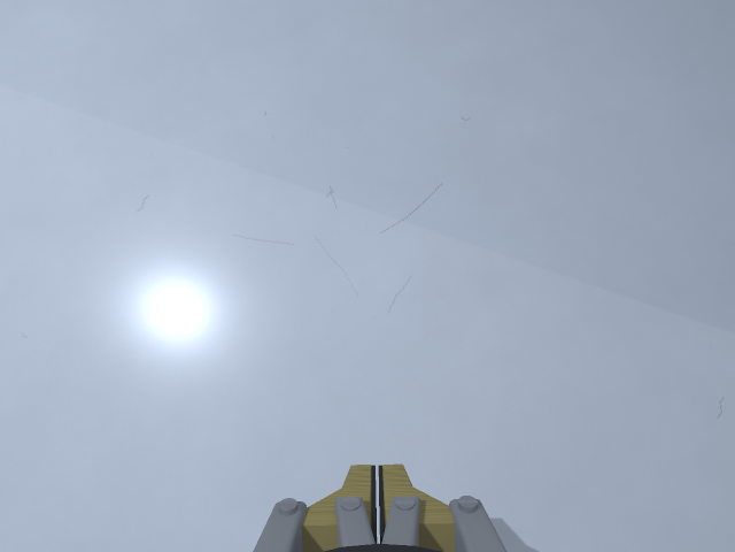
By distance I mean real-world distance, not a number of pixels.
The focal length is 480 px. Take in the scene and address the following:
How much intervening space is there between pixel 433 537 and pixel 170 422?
0.133m

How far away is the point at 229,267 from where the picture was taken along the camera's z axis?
0.222 m

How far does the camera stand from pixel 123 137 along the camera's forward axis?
241 mm

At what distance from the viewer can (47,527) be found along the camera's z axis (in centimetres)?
19.1

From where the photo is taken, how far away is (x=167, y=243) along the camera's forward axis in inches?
8.87

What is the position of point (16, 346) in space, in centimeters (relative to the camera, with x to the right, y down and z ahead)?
(-15.4, 3.1, 21.1)

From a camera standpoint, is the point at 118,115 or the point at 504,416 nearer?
the point at 504,416

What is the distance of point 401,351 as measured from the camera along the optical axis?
21.2 centimetres

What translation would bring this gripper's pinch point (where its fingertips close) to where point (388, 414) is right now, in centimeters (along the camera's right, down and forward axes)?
(0.6, -0.5, 6.6)

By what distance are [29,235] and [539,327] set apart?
24.0cm

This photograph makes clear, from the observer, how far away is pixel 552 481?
0.197 m

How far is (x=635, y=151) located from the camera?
0.794ft

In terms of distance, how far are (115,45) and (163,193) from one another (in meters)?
0.094

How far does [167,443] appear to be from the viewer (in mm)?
200

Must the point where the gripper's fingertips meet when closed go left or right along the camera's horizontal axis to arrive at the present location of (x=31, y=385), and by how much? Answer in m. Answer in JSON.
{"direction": "left", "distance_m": 0.147}

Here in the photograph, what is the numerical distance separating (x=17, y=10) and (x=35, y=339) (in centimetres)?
18.6

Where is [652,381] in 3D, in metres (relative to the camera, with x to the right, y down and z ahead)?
(0.124, 0.046, 0.209)

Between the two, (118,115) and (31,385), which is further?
(118,115)

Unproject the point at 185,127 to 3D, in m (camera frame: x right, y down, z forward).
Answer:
(-0.092, -0.075, 0.243)

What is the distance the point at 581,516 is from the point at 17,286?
26.4cm

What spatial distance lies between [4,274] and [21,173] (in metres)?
0.052

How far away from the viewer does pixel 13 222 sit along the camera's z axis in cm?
22.8

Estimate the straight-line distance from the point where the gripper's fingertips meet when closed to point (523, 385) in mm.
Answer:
97

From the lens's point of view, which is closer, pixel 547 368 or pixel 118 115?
pixel 547 368
